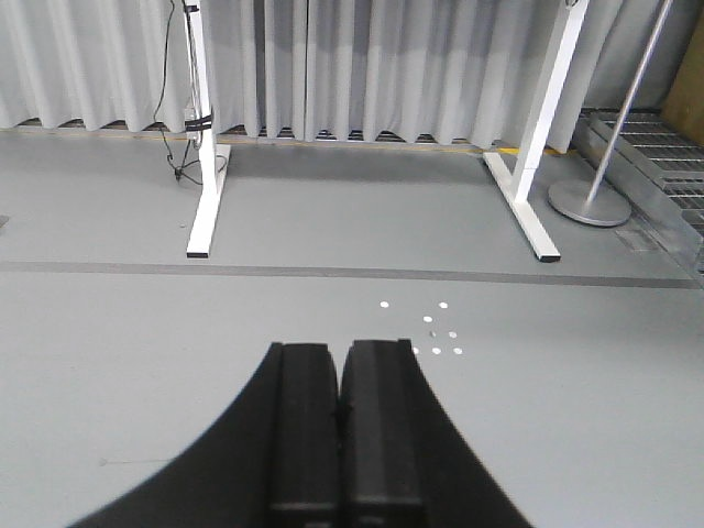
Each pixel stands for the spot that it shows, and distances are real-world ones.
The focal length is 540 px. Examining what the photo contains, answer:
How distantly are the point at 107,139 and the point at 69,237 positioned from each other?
0.644 metres

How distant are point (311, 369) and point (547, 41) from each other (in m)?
2.119

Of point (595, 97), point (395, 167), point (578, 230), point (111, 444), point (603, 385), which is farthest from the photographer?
point (595, 97)

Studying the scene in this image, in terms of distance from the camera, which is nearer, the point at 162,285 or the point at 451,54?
the point at 162,285

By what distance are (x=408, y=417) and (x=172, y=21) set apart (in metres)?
2.062

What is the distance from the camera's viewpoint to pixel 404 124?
214.1 cm

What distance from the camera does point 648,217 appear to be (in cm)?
179.1

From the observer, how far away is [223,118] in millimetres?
2127

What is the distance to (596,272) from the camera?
5.261 feet

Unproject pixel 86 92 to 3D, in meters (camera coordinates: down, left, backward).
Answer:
(-0.545, 0.938, -2.020)

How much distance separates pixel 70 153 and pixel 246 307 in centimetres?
107.1

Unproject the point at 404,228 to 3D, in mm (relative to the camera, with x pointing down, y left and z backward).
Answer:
(-36, -211, -1736)

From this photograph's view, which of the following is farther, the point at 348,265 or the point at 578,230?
the point at 578,230

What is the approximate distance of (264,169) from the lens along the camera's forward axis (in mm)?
1997

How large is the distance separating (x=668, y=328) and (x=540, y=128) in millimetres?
681

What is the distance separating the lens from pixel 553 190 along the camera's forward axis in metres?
1.927

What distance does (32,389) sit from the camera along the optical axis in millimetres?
1155

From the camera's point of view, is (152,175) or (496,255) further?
(152,175)

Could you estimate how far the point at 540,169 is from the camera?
2.113m

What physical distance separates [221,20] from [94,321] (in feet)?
3.795

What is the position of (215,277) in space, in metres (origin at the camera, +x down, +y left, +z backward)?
(0.105, 0.340, -1.483)

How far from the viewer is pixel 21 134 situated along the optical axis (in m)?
2.089

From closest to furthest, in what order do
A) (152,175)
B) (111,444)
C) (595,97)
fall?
(111,444), (152,175), (595,97)
